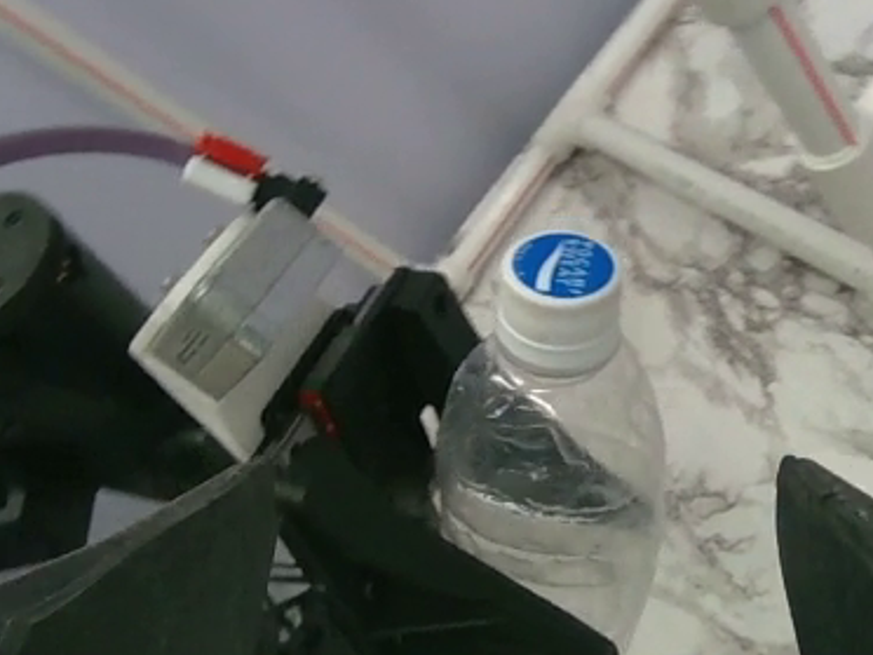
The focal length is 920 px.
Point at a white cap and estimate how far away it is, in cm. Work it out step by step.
Pixel: (559, 275)
Opposite edges: (558, 231), (558, 374)
Size in pixels = 374 - 231 = 143 px
True size ≈ 3.5 cm
Distance from the camera = focal length × true size / size in pixels = 920 × 3.5 / 143 = 22.5 cm
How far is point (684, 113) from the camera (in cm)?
71.3
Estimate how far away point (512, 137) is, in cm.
85.9
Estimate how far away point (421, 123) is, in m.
0.800
